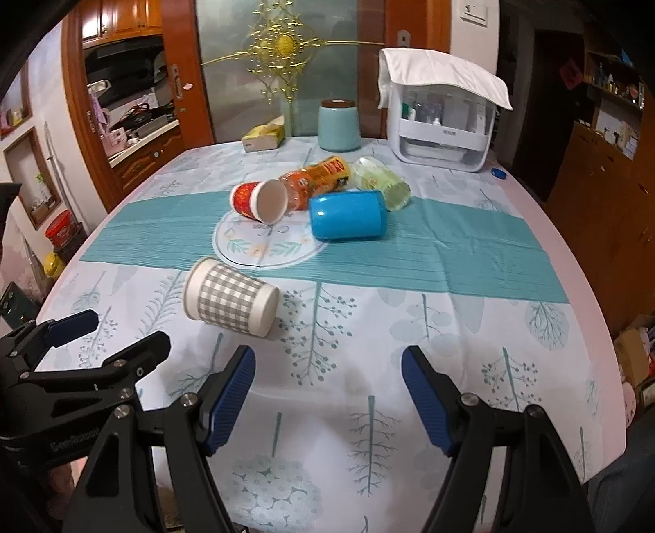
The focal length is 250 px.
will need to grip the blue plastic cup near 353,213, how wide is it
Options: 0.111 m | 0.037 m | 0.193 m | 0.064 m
0.064 m
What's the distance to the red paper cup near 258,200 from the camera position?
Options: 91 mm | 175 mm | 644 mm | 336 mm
336 mm
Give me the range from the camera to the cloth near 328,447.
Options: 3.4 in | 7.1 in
7.1 in
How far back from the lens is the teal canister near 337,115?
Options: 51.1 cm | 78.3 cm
51.1 cm
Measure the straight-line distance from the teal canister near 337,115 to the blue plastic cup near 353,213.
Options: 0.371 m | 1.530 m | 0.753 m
0.371 m
